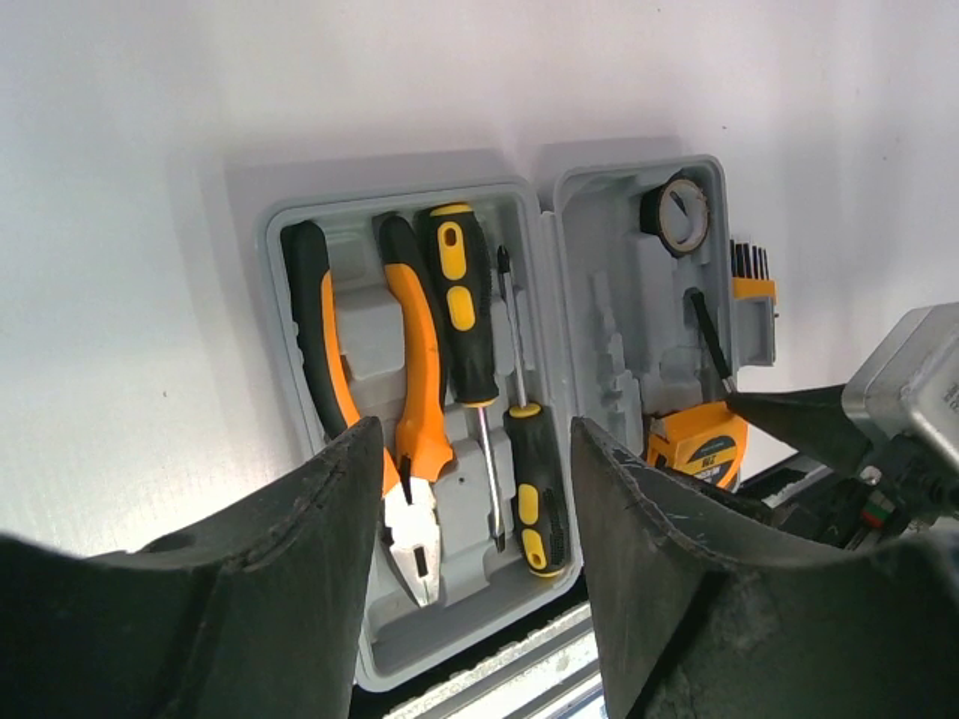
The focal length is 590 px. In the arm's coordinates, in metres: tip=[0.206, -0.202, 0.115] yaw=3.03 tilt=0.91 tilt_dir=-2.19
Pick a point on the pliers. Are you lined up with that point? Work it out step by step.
Pliers: at (411, 535)
Spot straight below the gripper: (354, 386)
Gap right in the image ≈ 0.020 m
Gap up in the image ≈ -0.063 m
Image right, in the arm's axes = (cos(yaw), sin(yaw)) = (cos(3.03), sin(3.03)) = (-0.994, 0.111)
Image up, in the arm's axes = (-sin(yaw), cos(yaw)) = (-0.111, -0.994)
Move = gap right × image right + gap up × image up = 0.020 × (-0.994, 0.111) + (-0.063) × (-0.111, -0.994) = (-0.013, 0.065) m
Target = tip + move = (0.206, -0.202) + (-0.013, 0.065) = (0.193, -0.137) m
Distance to move = √((-0.013)² + 0.065²) = 0.066 m
Lined up (within 0.02 m)? 0.066 ≥ 0.02, so no
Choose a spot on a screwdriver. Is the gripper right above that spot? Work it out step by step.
Screwdriver: at (528, 420)
Spot straight below the gripper: (354, 386)
Gap right in the image ≈ 0.078 m
Gap up in the image ≈ -0.021 m
Image right, in the arm's axes = (cos(yaw), sin(yaw)) = (cos(3.03), sin(3.03)) = (-0.994, 0.111)
Image up, in the arm's axes = (-sin(yaw), cos(yaw)) = (-0.111, -0.994)
Move = gap right × image right + gap up × image up = 0.078 × (-0.994, 0.111) + (-0.021) × (-0.111, -0.994) = (-0.075, 0.030) m
Target = tip + move = (0.206, -0.202) + (-0.075, 0.030) = (0.131, -0.172) m
Distance to move = √((-0.075)² + 0.030²) = 0.081 m
Lined up (within 0.02 m)? 0.081 ≥ 0.02, so no
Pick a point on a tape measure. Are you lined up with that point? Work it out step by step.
Tape measure: at (675, 210)
Spot straight below the gripper: (354, 386)
Gap right in the image ≈ 0.178 m
Gap up in the image ≈ 0.078 m
Image right, in the arm's axes = (cos(yaw), sin(yaw)) = (cos(3.03), sin(3.03)) = (-0.994, 0.111)
Image up, in the arm's axes = (-sin(yaw), cos(yaw)) = (-0.111, -0.994)
Move = gap right × image right + gap up × image up = 0.178 × (-0.994, 0.111) + 0.078 × (-0.111, -0.994) = (-0.186, -0.058) m
Target = tip + move = (0.206, -0.202) + (-0.186, -0.058) = (0.020, -0.260) m
Distance to move = √((-0.186)² + (-0.058)²) = 0.195 m
Lined up (within 0.02 m)? 0.195 ≥ 0.02, so no
